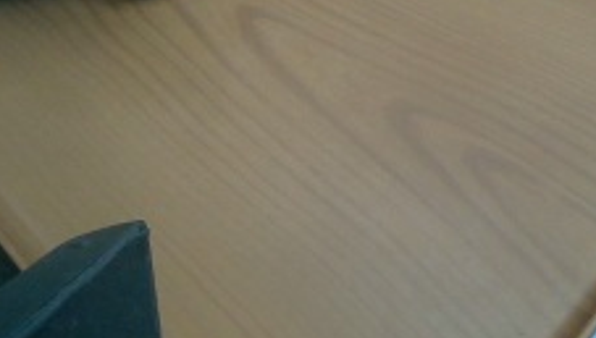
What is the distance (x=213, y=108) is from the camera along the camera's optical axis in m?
0.255

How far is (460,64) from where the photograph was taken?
23.9 cm

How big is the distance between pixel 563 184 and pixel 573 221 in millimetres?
15

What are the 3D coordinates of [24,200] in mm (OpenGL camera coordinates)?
(-108, -13, -248)

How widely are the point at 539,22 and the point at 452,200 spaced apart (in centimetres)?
9.9

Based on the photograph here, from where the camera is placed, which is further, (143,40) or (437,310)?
(143,40)

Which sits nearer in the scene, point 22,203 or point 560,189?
point 560,189

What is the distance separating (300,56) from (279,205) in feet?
0.256

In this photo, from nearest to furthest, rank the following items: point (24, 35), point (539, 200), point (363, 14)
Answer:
point (539, 200) < point (363, 14) < point (24, 35)

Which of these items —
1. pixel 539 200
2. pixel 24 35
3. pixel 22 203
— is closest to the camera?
pixel 539 200

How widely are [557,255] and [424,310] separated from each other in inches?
1.95

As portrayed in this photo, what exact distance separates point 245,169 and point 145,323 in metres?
0.146

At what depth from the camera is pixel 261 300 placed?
0.197 m

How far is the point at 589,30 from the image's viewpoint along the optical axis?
0.233m

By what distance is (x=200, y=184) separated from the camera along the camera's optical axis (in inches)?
9.16

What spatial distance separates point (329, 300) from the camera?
19.1 cm

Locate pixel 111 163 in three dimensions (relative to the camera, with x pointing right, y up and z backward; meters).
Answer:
(-0.075, 0.002, -0.250)

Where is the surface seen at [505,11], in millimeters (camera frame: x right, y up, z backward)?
(93, 71, -250)

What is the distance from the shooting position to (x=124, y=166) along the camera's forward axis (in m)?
0.247

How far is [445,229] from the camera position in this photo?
0.645 ft

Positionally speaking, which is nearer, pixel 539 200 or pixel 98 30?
pixel 539 200

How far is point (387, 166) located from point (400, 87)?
1.59 inches

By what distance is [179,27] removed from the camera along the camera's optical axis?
0.953 feet
